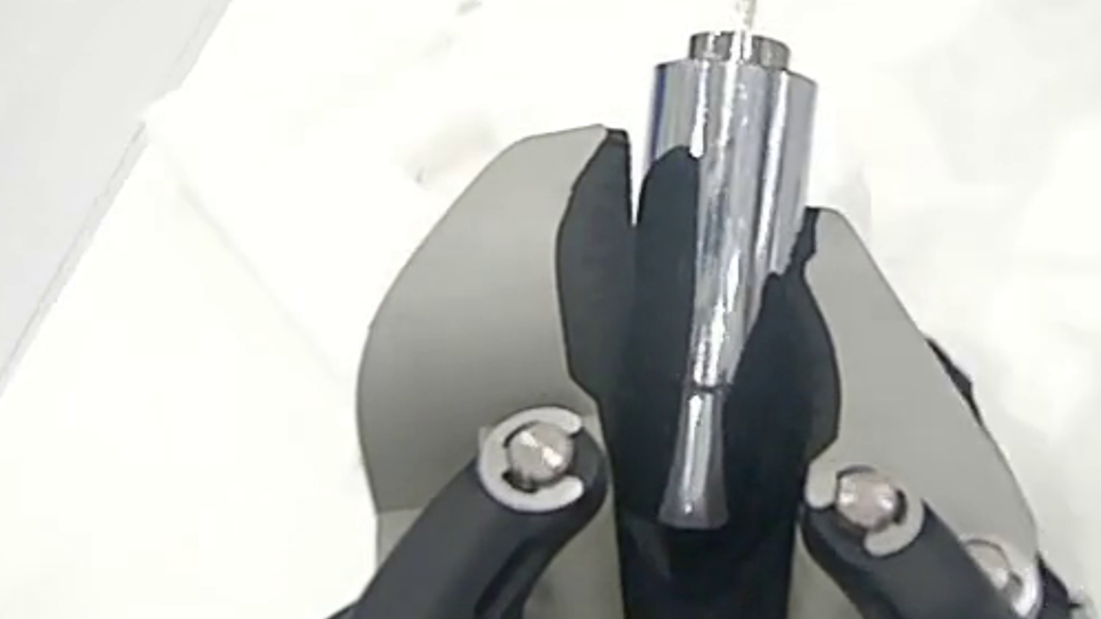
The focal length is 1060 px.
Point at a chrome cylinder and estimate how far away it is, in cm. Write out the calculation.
Pixel: (730, 105)
Opposite edges: (692, 526), (739, 33)
Span in the image = √((739 − 692)² + (526 − 33)²) = 495 px
Physical span ≈ 5.6 cm
Depth = focal length × physical span / span in the image = 1060 × 5.6 / 495 = 12.0 cm
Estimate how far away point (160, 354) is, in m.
0.430
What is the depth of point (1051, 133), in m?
0.468
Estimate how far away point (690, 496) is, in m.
0.104
